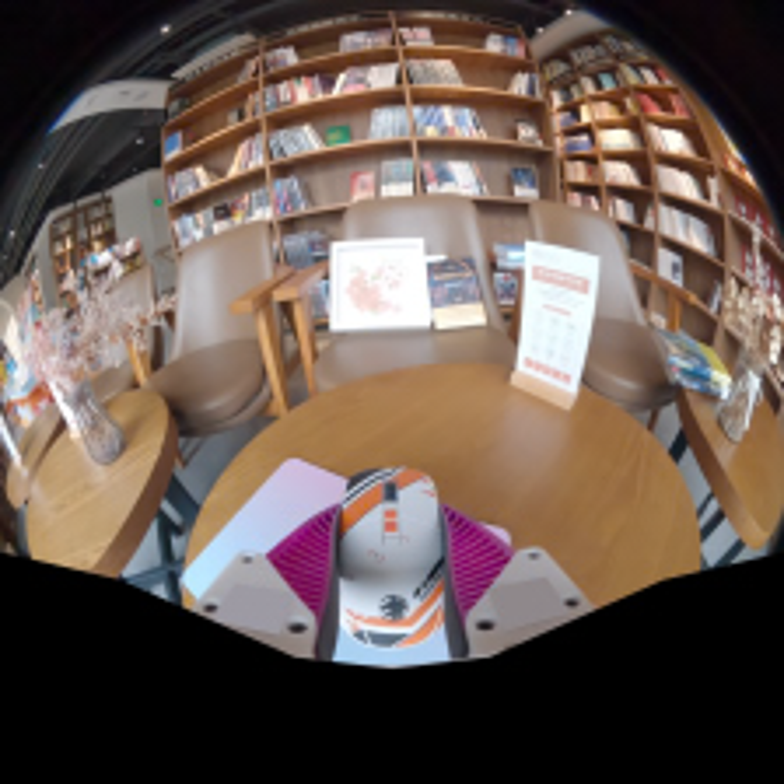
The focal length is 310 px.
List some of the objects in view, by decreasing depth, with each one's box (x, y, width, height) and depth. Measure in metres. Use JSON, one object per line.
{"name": "book", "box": [350, 172, 24, 31], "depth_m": 1.597}
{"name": "book", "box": [494, 273, 24, 35], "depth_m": 1.534}
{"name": "book", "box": [511, 164, 28, 36], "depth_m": 1.397}
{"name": "book", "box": [326, 126, 28, 21], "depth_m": 1.350}
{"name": "white framed picture", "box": [329, 238, 101, 94], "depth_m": 0.872}
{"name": "brown leather chair", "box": [315, 196, 199, 196], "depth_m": 0.861}
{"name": "book", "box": [427, 259, 59, 70], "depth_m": 0.844}
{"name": "brown leather chair", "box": [144, 220, 143, 218], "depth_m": 0.744}
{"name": "brown leather chair", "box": [528, 200, 148, 213], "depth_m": 0.650}
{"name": "white menu sign", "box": [511, 242, 87, 168], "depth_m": 0.337}

